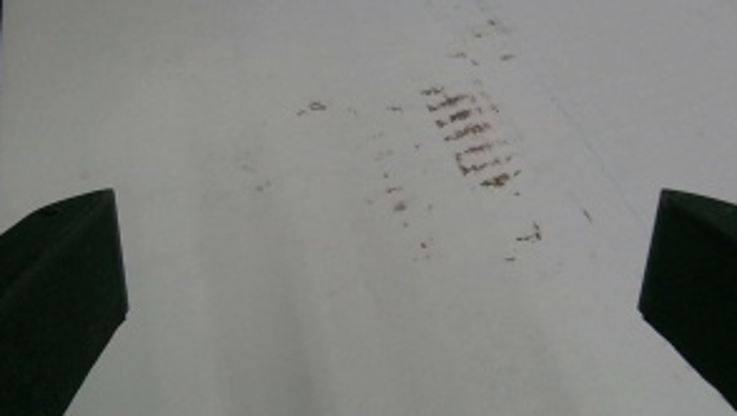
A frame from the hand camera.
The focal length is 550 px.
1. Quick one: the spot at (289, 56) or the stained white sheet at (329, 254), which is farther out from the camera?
The spot at (289, 56) is the farther one.
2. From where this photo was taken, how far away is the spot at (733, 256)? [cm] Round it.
The spot at (733, 256) sits about 8 cm away.
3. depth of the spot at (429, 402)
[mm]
It's about 223 mm away.
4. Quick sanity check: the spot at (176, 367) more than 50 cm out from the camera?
no
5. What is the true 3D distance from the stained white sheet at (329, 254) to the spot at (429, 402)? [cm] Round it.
Estimated: 8 cm.
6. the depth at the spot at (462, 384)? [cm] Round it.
About 23 cm from the camera.
